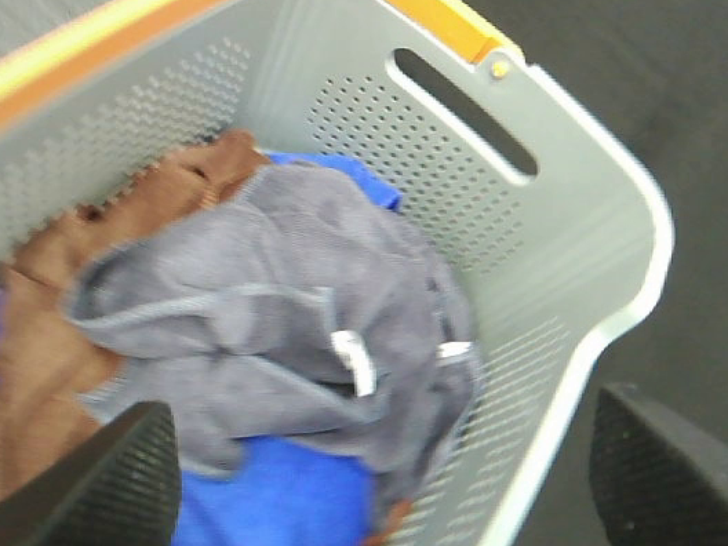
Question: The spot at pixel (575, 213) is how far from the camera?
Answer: 40.2 cm.

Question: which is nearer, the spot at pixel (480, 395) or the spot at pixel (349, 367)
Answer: The spot at pixel (349, 367).

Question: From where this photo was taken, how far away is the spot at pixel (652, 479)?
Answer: 9.8 cm.

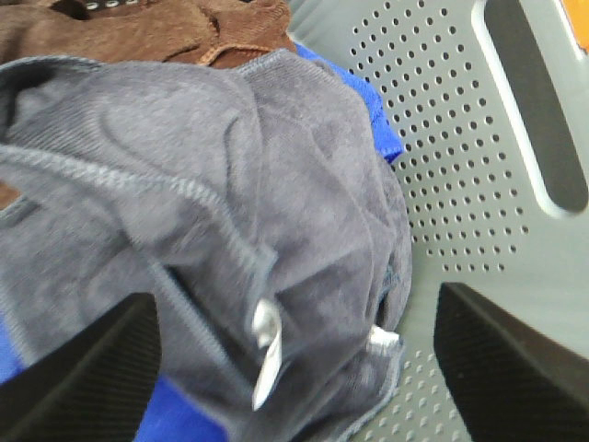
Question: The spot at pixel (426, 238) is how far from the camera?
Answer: 31.1 cm.

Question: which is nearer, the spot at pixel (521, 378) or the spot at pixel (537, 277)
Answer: The spot at pixel (521, 378).

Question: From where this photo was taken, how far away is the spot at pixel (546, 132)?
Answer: 22.5 cm.

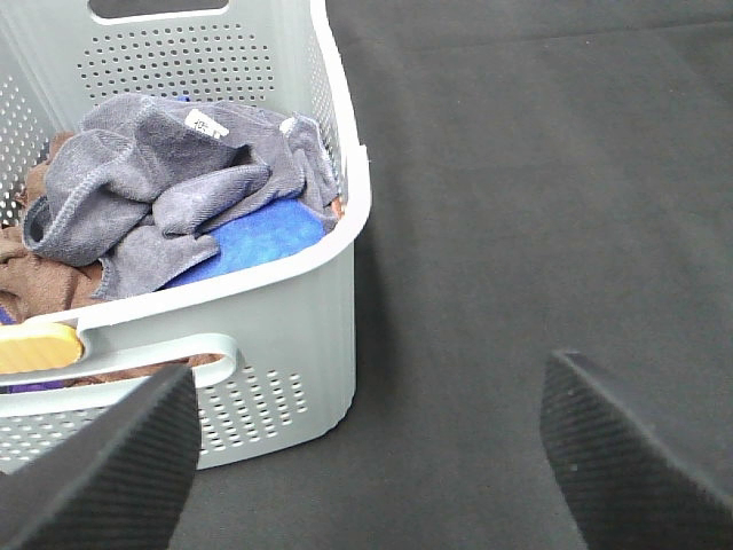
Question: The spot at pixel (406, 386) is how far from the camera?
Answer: 39.2 cm.

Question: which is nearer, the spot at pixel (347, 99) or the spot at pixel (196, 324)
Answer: The spot at pixel (196, 324).

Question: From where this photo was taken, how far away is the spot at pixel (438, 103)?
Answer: 61.6 cm.

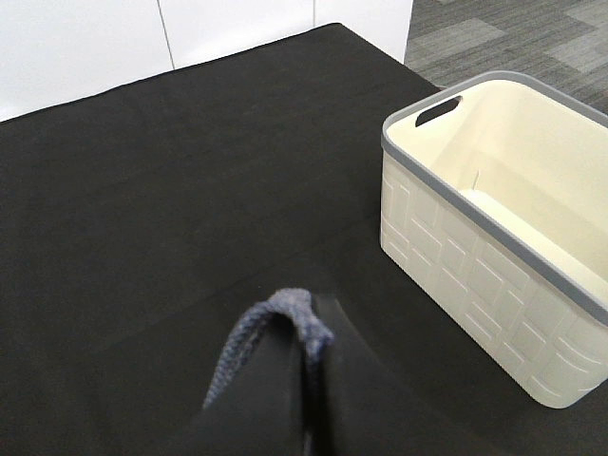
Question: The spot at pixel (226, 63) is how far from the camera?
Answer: 107.7 cm.

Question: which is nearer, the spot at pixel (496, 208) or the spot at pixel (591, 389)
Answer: The spot at pixel (591, 389).

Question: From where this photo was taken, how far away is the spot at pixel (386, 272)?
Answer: 66.8 cm.

